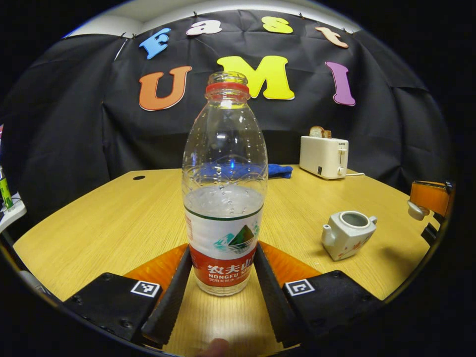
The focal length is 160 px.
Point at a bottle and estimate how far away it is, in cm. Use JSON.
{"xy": [224, 160], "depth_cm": 8.8}
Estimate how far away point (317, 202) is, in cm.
32.6
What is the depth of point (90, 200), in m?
0.346
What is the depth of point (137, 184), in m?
0.500
